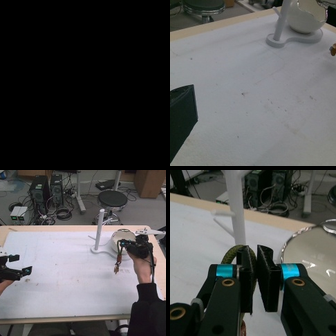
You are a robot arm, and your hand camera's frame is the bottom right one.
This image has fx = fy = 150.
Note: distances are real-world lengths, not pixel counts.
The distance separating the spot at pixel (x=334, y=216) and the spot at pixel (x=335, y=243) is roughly 145.9 centimetres.
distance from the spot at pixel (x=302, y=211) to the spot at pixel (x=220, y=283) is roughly 164.8 centimetres
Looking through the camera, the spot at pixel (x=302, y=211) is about 157.4 centimetres away.
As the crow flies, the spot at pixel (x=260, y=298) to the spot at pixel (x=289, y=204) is 158.7 centimetres.
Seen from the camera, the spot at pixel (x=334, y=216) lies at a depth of 149.7 centimetres.
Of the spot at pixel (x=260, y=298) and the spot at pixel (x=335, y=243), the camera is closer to the spot at pixel (x=335, y=243).
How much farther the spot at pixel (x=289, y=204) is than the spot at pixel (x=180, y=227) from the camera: 126.0 centimetres.
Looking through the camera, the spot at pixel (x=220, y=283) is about 6.7 centimetres away.
